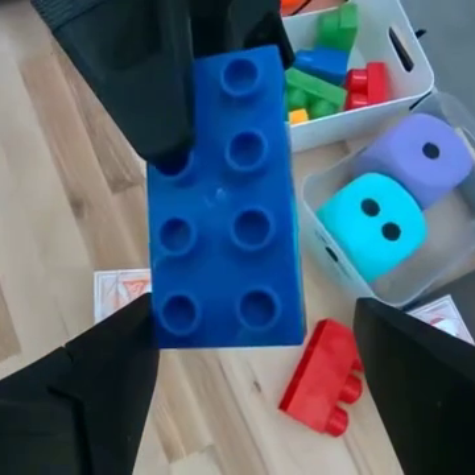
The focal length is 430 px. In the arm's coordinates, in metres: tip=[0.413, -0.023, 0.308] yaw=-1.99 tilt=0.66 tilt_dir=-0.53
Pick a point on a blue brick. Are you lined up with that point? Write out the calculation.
Blue brick: at (226, 198)
Spot straight below the gripper: (260, 312)
Gap right in the picture ≈ -0.011 m
Gap up in the picture ≈ 0.019 m
Picture right, in the arm's axes = (cos(yaw), sin(yaw)) = (cos(-1.99), sin(-1.99)) = (-0.407, -0.913)
Picture up, in the arm's axes = (-sin(yaw), cos(yaw)) = (0.913, -0.407)
Move = gap right × picture right + gap up × picture up = -0.011 × (-0.407, -0.913) + 0.019 × (0.913, -0.407) = (0.022, 0.002) m
New position = tip + move = (0.413, -0.023) + (0.022, 0.002) = (0.435, -0.021) m
Distance to move = √(0.022² + 0.002²) = 0.022 m
Lined up (within 0.02 m)? 0.022 ≥ 0.02, so no
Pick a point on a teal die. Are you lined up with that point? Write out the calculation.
Teal die: at (371, 224)
Spot straight below the gripper: (260, 312)
Gap right in the picture ≈ 0.141 m
Gap up in the picture ≈ 0.107 m
Picture right, in the arm's axes = (cos(yaw), sin(yaw)) = (cos(-1.99), sin(-1.99)) = (-0.407, -0.913)
Picture up, in the arm's axes = (-sin(yaw), cos(yaw)) = (0.913, -0.407)
Move = gap right × picture right + gap up × picture up = 0.141 × (-0.407, -0.913) + 0.107 × (0.913, -0.407) = (0.040, -0.172) m
New position = tip + move = (0.413, -0.023) + (0.040, -0.172) = (0.453, -0.195) m
Distance to move = √(0.040² + (-0.172)²) = 0.177 m
Lined up (within 0.02 m)? 0.177 ≥ 0.02, so no
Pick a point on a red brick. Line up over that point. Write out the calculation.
Red brick: at (325, 376)
Spot straight below the gripper: (260, 312)
Gap right in the picture ≈ 0.109 m
Gap up in the picture ≈ -0.019 m
Picture right, in the arm's axes = (cos(yaw), sin(yaw)) = (cos(-1.99), sin(-1.99)) = (-0.407, -0.913)
Picture up, in the arm's axes = (-sin(yaw), cos(yaw)) = (0.913, -0.407)
Move = gap right × picture right + gap up × picture up = 0.109 × (-0.407, -0.913) + (-0.019) × (0.913, -0.407) = (-0.062, -0.092) m
New position = tip + move = (0.413, -0.023) + (-0.062, -0.092) = (0.351, -0.115) m
Distance to move = √((-0.062)² + (-0.092)²) = 0.111 m
Lined up to begin with (within 0.02 m)? 0.111 ≥ 0.02, so no
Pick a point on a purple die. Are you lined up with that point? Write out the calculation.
Purple die: at (417, 152)
Spot straight below the gripper: (260, 312)
Gap right in the picture ≈ 0.191 m
Gap up in the picture ≈ 0.177 m
Picture right, in the arm's axes = (cos(yaw), sin(yaw)) = (cos(-1.99), sin(-1.99)) = (-0.407, -0.913)
Picture up, in the arm's axes = (-sin(yaw), cos(yaw)) = (0.913, -0.407)
Move = gap right × picture right + gap up × picture up = 0.191 × (-0.407, -0.913) + 0.177 × (0.913, -0.407) = (0.084, -0.246) m
New position = tip + move = (0.413, -0.023) + (0.084, -0.246) = (0.497, -0.269) m
Distance to move = √(0.084² + (-0.246)²) = 0.260 m
Lined up (within 0.02 m)? 0.260 ≥ 0.02, so no
